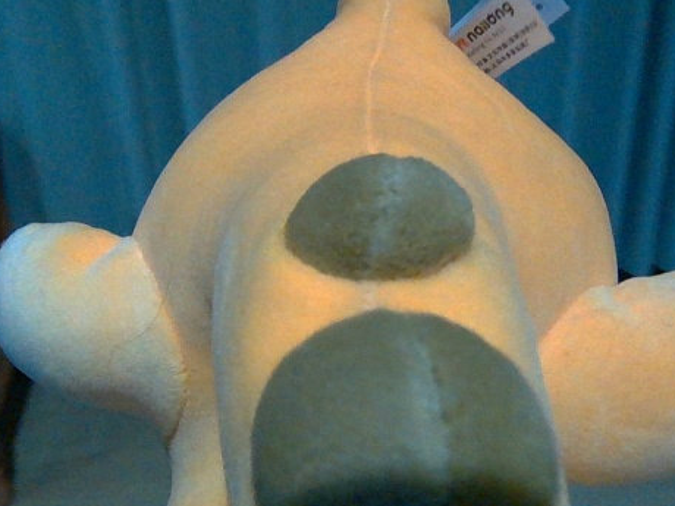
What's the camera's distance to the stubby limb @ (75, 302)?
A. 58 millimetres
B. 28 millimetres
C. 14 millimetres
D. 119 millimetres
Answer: D
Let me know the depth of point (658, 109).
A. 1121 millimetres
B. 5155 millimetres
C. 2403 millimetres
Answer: A
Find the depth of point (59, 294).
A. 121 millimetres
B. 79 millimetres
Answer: A
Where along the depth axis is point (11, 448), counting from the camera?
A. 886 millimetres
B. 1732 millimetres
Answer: A
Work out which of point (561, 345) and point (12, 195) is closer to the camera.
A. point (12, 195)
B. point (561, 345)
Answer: B
